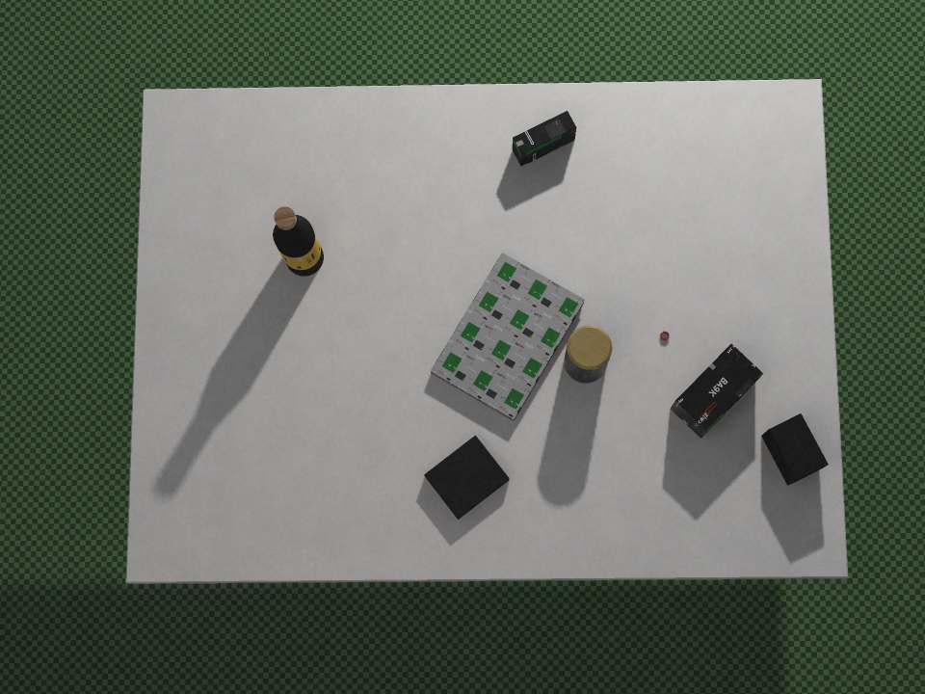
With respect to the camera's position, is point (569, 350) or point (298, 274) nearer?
point (569, 350)

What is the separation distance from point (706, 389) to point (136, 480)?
34.25 inches

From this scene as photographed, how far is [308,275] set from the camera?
2453 millimetres

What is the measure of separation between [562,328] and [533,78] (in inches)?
44.02

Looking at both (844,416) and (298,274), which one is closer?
(298,274)

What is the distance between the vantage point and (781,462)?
2337 millimetres

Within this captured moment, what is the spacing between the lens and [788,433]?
2318 mm

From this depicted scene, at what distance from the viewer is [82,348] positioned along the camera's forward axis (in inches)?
129.66

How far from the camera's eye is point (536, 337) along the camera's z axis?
7.894ft

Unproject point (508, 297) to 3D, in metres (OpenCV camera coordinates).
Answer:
(0.070, -0.076, 2.419)

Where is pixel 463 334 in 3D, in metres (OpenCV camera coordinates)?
(0.002, -0.018, 2.410)

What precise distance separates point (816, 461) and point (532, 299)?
0.488m

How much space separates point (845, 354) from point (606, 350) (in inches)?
43.90

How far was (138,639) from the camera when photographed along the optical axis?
317.4cm

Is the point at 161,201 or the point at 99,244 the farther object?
the point at 99,244

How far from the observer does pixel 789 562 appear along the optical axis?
2352mm

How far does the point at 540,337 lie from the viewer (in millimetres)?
2406
